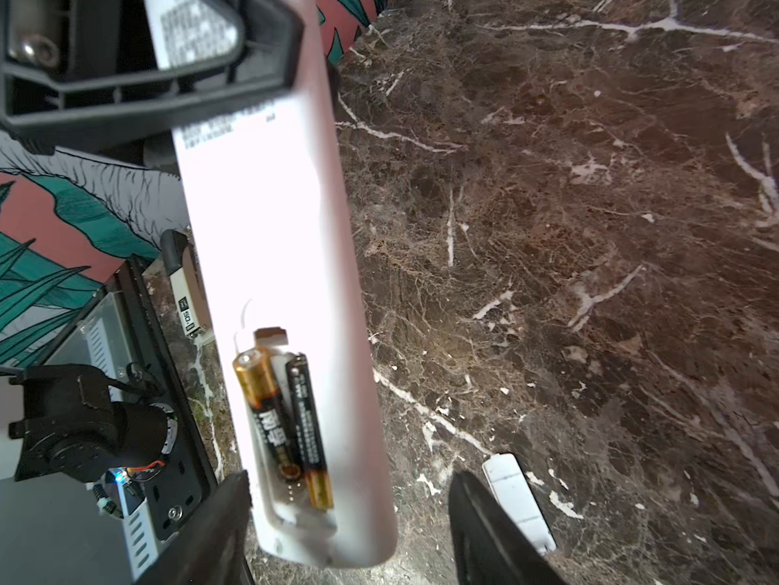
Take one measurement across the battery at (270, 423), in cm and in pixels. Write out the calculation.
Physical span ≈ 4.1 cm
Endpoints: (248, 349), (287, 480)
Apparent span = √((287 - 248)² + (480 - 349)²) = 137 px
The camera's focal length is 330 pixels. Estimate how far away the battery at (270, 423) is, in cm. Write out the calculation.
Depth = focal length × physical span / apparent span = 330 × 4.1 / 137 = 9.9 cm
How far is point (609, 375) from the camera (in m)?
0.245
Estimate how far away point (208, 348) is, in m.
0.425
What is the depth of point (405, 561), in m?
0.259
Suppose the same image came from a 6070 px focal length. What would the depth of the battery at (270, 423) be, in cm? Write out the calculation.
Depth = focal length × physical span / apparent span = 6070 × 4.1 / 137 = 181.7 cm
